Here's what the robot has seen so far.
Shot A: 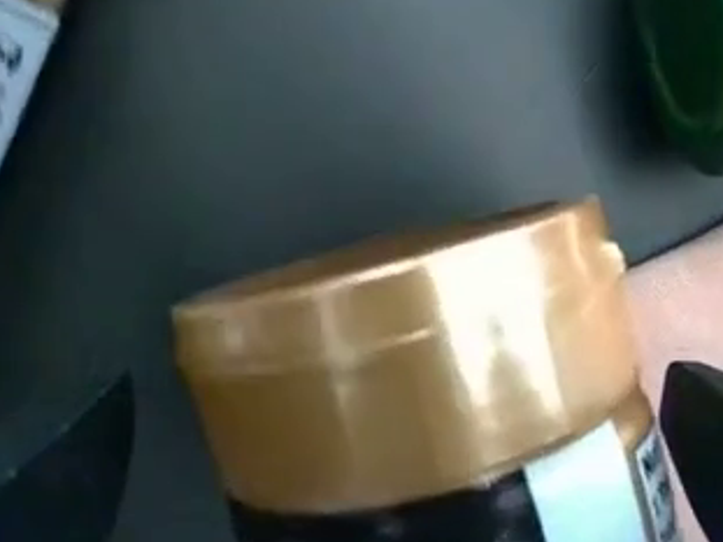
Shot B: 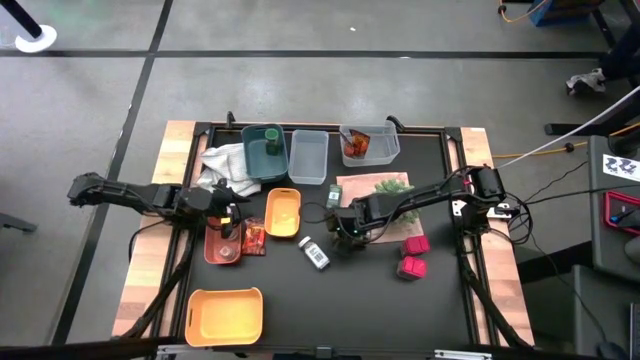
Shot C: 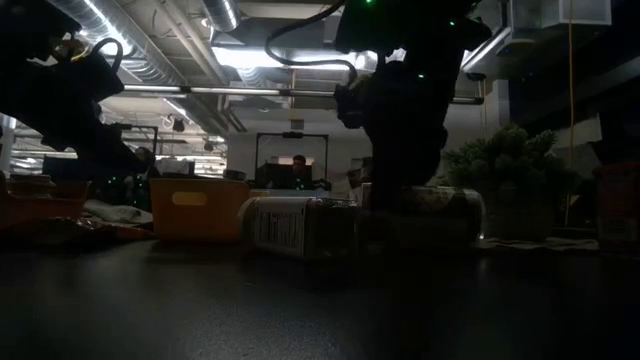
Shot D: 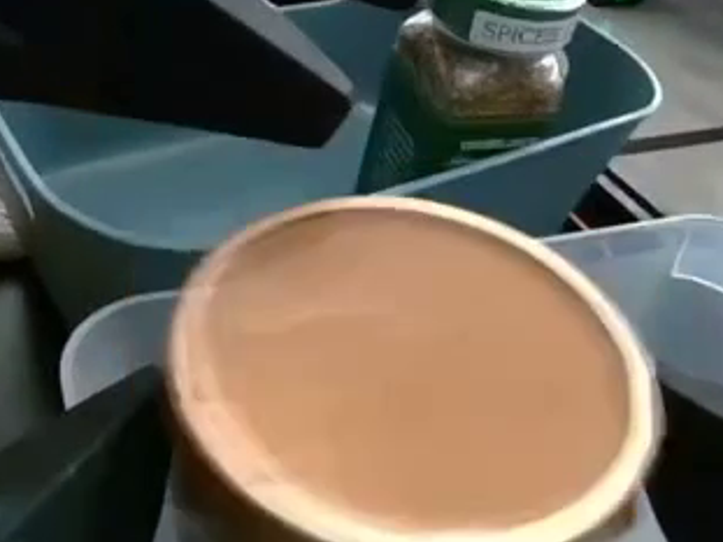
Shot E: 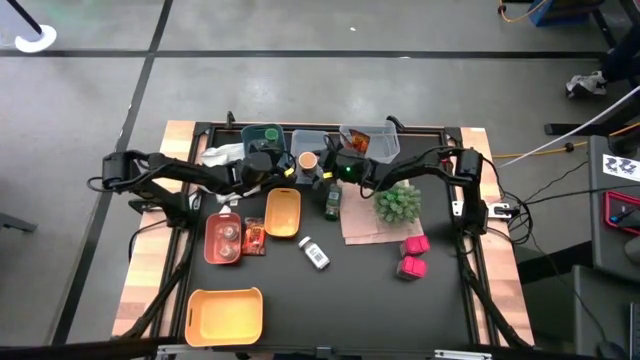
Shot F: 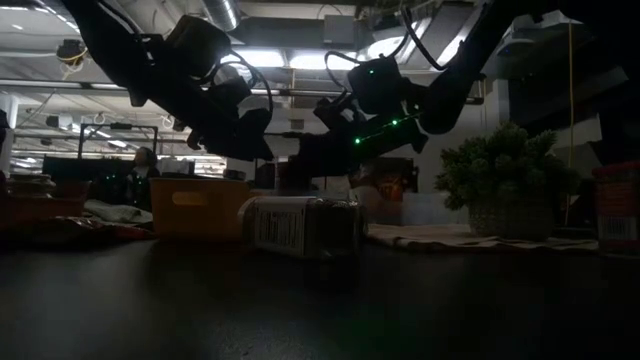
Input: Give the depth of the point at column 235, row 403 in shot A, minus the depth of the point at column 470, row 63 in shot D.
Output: -0.130 meters
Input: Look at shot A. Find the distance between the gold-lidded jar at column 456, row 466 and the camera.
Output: about 0.080 meters
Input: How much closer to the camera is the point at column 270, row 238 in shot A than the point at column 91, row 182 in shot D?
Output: 0.145 meters
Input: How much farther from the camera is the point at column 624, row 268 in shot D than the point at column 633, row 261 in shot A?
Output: 0.075 meters
